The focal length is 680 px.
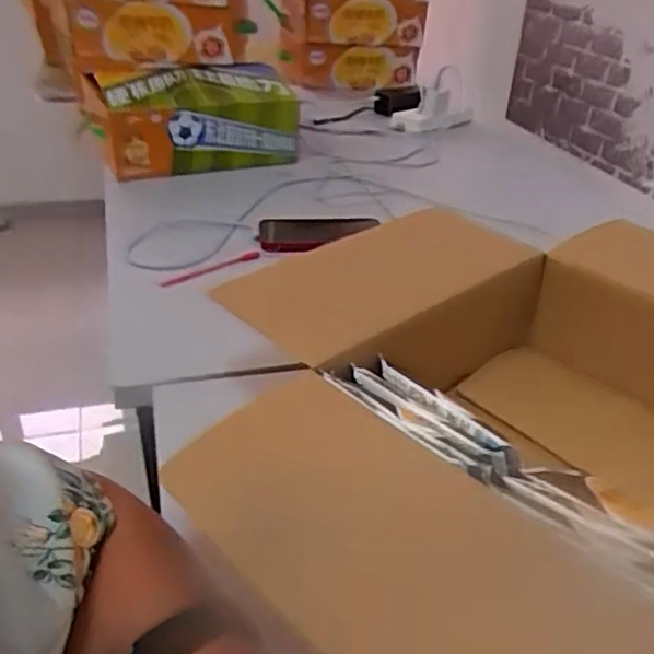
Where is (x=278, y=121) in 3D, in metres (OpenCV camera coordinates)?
(-0.081, -0.343, 1.146)

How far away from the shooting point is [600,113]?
56.47 inches

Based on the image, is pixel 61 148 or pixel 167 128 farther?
pixel 61 148

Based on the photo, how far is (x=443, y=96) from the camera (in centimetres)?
140.3

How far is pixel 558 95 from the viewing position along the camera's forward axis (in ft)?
4.981

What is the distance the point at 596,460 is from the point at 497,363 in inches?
5.24

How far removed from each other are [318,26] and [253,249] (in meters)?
0.987

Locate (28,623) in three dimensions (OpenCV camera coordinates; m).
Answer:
(-0.129, 0.129, 0.298)

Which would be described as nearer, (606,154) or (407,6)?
(606,154)

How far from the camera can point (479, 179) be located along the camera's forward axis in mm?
1354

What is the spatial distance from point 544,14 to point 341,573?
1.419 meters

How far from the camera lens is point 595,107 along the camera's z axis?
144.4 centimetres

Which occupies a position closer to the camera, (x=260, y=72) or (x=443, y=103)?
(x=260, y=72)

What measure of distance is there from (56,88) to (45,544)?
5.690 ft

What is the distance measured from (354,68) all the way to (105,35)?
0.587 meters

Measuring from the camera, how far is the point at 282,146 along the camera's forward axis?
3.779 ft

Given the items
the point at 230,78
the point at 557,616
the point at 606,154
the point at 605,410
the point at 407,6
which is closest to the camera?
the point at 557,616

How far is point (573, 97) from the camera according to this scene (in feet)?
4.847

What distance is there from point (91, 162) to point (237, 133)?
101.3 centimetres

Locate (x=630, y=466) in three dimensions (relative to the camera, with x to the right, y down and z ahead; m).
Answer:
(0.263, 0.121, 0.595)

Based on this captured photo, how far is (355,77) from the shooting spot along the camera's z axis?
5.433 feet

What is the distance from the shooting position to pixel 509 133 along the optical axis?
64.95 inches

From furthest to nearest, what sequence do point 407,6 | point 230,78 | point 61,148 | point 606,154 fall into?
point 61,148 → point 407,6 → point 606,154 → point 230,78
